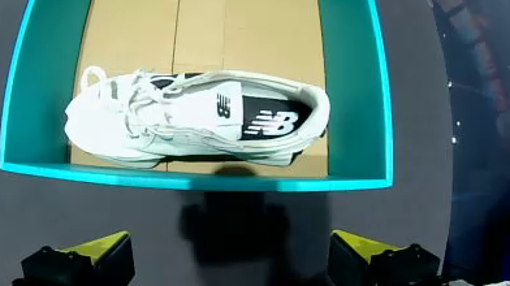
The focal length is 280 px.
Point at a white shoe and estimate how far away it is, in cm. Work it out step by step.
Location: (195, 115)
Edges: (196, 158), (198, 73)
Size in the image = √((198 − 196)² + (158 − 73)²) = 85 px
True size ≈ 7.9 cm
Depth = focal length × true size / size in the image = 280 × 7.9 / 85 = 26.0 cm
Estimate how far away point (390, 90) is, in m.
0.383
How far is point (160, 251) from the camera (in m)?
0.330
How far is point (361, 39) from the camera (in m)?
0.265
